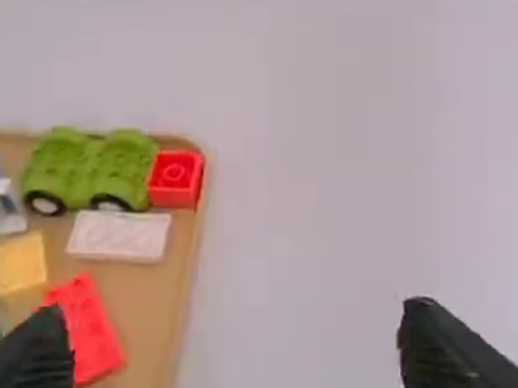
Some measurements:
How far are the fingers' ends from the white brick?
Around 0.304 m to the white brick.
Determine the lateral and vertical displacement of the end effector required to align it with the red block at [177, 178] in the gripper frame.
Move the gripper 0.038 m left and 0.140 m down.
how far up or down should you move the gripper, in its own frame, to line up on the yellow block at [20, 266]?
Shift 0.176 m down.
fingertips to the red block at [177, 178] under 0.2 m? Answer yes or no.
no
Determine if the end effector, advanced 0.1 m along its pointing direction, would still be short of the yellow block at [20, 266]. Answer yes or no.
yes
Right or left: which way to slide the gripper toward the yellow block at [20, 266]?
Left, no doubt.
